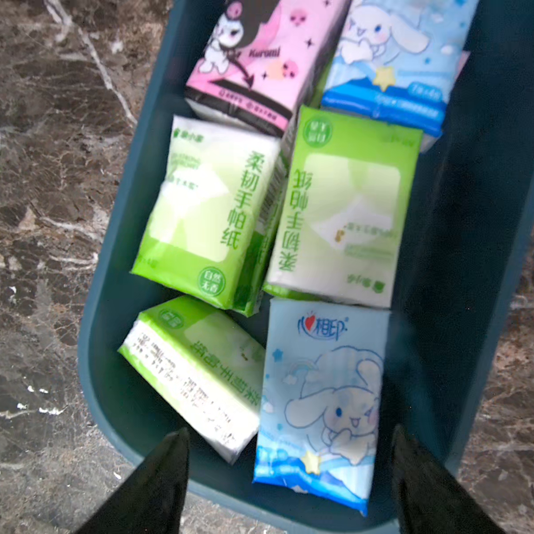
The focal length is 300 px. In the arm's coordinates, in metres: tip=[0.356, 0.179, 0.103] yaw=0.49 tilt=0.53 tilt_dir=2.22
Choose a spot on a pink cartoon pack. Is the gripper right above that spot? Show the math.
Pink cartoon pack: pixel (271, 43)
Going straight down, the gripper lands at: (294, 408)
Gap right in the picture ≈ -0.010 m
Gap up in the picture ≈ 0.146 m
Picture right, in the arm's axes = (cos(yaw), sin(yaw)) = (cos(0.49), sin(0.49)) = (0.882, 0.471)
Picture up, in the arm's axes = (-sin(yaw), cos(yaw)) = (-0.471, 0.882)
Move = gap right × picture right + gap up × picture up = -0.010 × (0.882, 0.471) + 0.146 × (-0.471, 0.882) = (-0.078, 0.124) m
Target = tip + move = (0.356, 0.179) + (-0.078, 0.124) = (0.278, 0.303) m
Length of the move = √((-0.078)² + 0.124²) = 0.146 m
Lined up (within 0.02 m)? 0.146 ≥ 0.02, so no
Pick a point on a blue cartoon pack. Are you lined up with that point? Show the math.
Blue cartoon pack: pixel (324, 340)
Going straight down, the gripper lands at: (294, 408)
Gap right in the picture ≈ 0.013 m
Gap up in the picture ≈ 0.026 m
Picture right, in the arm's axes = (cos(yaw), sin(yaw)) = (cos(0.49), sin(0.49)) = (0.882, 0.471)
Picture up, in the arm's axes = (-sin(yaw), cos(yaw)) = (-0.471, 0.882)
Move = gap right × picture right + gap up × picture up = 0.013 × (0.882, 0.471) + 0.026 × (-0.471, 0.882) = (-0.001, 0.029) m
Target = tip + move = (0.356, 0.179) + (-0.001, 0.029) = (0.355, 0.208) m
Length of the move = √((-0.001)² + 0.029²) = 0.029 m
Lined up (within 0.02 m)? 0.029 ≥ 0.02, so no
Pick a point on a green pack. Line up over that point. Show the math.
Green pack: pixel (197, 357)
Going straight down, the gripper lands at: (294, 408)
Gap right in the picture ≈ -0.046 m
Gap up in the picture ≈ 0.016 m
Picture right, in the arm's axes = (cos(yaw), sin(yaw)) = (cos(0.49), sin(0.49)) = (0.882, 0.471)
Picture up, in the arm's axes = (-sin(yaw), cos(yaw)) = (-0.471, 0.882)
Move = gap right × picture right + gap up × picture up = -0.046 × (0.882, 0.471) + 0.016 × (-0.471, 0.882) = (-0.048, -0.008) m
Target = tip + move = (0.356, 0.179) + (-0.048, -0.008) = (0.308, 0.171) m
Length of the move = √((-0.048)² + (-0.008)²) = 0.049 m
Already lined up (within 0.02 m)? 0.049 ≥ 0.02, so no
